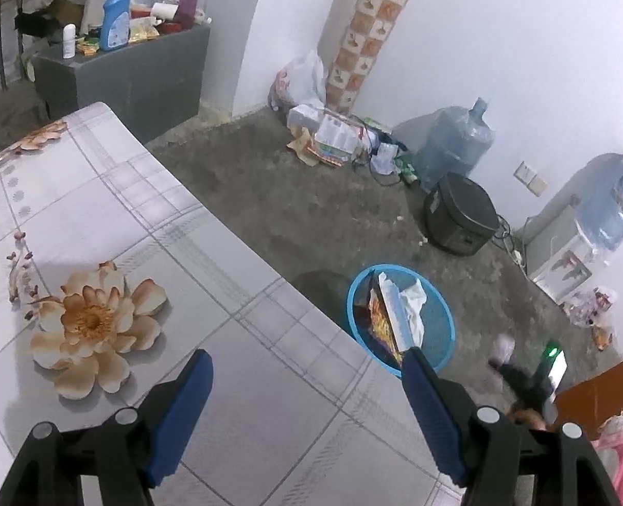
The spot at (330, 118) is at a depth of 1.22 m.
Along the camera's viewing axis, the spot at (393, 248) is 1.02 m out.
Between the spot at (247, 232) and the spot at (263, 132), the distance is 0.55 m.
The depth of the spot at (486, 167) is 1.31 m.
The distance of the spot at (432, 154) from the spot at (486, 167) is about 0.32 m.
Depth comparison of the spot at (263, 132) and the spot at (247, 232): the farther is the spot at (263, 132).
